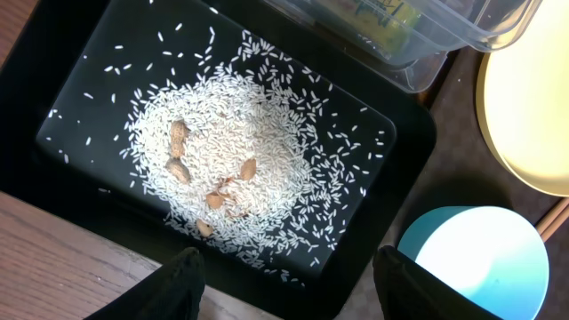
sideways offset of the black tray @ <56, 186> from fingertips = left 16.8 centimeters
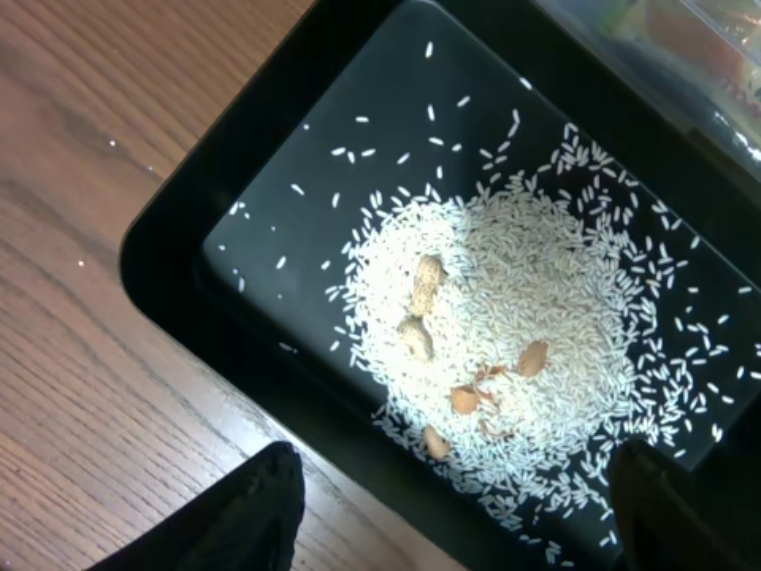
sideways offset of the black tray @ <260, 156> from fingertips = left 8.4 centimeters
